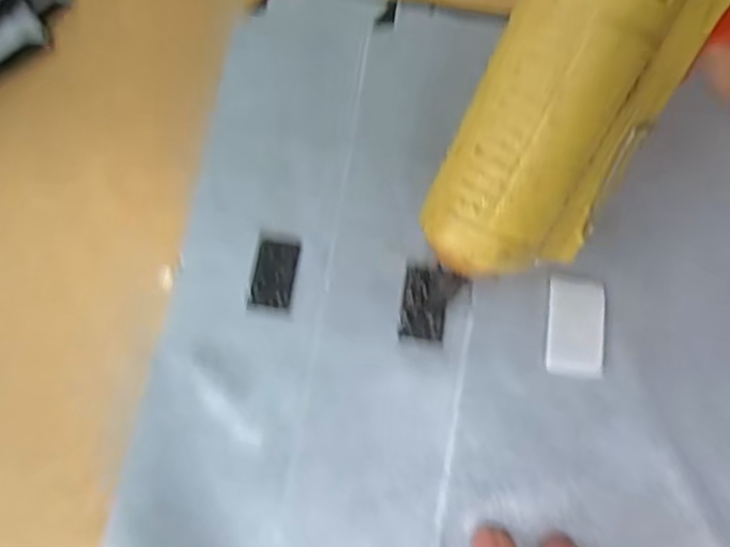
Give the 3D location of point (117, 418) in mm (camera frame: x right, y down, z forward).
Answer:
(-83, 49, 207)

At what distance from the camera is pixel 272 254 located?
0.746 feet

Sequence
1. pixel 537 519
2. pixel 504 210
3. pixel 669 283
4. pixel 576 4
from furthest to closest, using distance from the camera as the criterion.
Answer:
pixel 669 283, pixel 537 519, pixel 504 210, pixel 576 4

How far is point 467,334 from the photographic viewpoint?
214 millimetres

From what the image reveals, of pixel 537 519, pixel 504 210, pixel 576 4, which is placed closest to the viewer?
pixel 576 4

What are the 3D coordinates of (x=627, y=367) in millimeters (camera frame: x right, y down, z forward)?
(90, 32, 211)

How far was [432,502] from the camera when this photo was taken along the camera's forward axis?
20.1 cm

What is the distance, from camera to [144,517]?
196 millimetres

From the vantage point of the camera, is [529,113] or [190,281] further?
[190,281]

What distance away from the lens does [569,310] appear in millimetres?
214

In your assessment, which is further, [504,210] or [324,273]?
[324,273]

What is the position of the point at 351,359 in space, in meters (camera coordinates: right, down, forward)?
(-0.005, 0.030, 0.216)

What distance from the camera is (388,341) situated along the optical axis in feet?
0.710

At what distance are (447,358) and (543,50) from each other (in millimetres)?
104

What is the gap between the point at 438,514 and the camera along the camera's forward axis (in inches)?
7.85

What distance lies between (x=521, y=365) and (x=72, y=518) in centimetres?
15.6

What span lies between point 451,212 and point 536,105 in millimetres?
38

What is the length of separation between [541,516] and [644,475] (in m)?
0.037

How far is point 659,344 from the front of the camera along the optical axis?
0.700 ft

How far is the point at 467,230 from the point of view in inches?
7.19

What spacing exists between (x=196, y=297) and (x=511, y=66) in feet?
0.434

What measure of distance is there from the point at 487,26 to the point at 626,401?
15.6 centimetres

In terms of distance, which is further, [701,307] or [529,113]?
[701,307]
